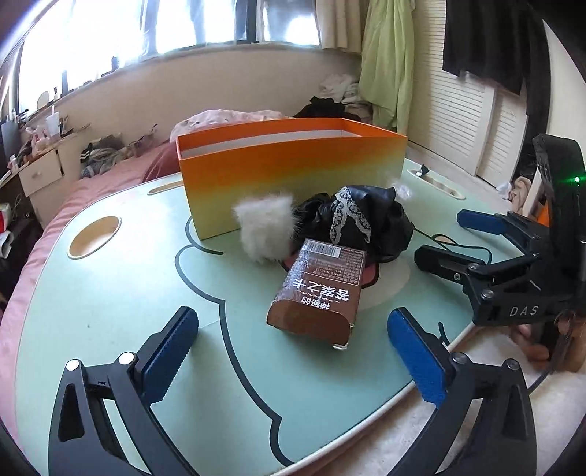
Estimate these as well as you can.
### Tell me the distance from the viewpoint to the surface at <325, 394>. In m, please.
0.084m from the camera.

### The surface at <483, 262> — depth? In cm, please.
It's about 10.2cm away.

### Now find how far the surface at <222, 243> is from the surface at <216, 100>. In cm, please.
They're about 133.7cm apart.

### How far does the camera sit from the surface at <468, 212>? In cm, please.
Maybe 18.0cm.

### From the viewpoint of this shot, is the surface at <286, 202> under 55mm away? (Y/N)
N.

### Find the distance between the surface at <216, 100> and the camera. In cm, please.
I'd estimate 109.9cm.

